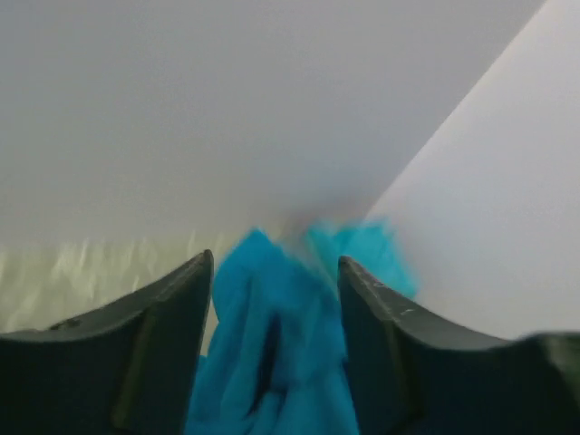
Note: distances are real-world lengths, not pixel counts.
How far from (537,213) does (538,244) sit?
0.058 metres

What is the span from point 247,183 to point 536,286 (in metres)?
0.581

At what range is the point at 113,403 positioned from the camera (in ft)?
0.224

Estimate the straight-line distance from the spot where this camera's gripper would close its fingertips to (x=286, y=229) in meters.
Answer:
0.663

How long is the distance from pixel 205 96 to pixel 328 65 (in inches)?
7.73

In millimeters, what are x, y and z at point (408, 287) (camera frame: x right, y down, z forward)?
(272, 154, 804)

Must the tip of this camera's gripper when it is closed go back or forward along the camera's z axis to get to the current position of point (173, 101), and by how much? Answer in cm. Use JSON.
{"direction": "forward", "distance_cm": 30.9}

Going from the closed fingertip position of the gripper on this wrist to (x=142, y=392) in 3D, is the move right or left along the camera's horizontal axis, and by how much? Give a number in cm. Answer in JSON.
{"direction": "left", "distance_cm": 2.7}

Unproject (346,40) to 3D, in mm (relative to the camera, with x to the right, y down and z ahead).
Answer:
(86, -265, 521)

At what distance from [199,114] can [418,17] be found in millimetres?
375

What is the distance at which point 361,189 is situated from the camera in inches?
33.30

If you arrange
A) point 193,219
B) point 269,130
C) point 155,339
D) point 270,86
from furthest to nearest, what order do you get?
point 193,219, point 269,130, point 270,86, point 155,339

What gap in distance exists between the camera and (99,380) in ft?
0.203

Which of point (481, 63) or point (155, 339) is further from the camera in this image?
point (481, 63)

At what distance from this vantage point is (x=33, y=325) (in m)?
0.487

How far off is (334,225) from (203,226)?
371 mm

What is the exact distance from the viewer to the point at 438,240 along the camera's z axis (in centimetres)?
82.2

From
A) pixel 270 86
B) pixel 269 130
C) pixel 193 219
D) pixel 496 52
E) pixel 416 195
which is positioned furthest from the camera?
pixel 416 195

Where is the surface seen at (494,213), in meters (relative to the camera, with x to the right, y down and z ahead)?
(0.423, -0.013, 0.724)

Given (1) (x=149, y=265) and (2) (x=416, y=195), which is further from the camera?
(2) (x=416, y=195)

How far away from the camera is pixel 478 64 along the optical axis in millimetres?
716

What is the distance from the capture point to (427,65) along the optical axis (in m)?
0.645

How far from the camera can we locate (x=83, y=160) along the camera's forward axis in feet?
1.493

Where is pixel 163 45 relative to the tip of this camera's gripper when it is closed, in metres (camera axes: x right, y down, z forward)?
(-0.137, -0.217, 0.253)

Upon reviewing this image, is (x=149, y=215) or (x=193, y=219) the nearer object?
(x=149, y=215)

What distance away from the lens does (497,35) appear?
677 mm

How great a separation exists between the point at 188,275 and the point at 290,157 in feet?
1.789
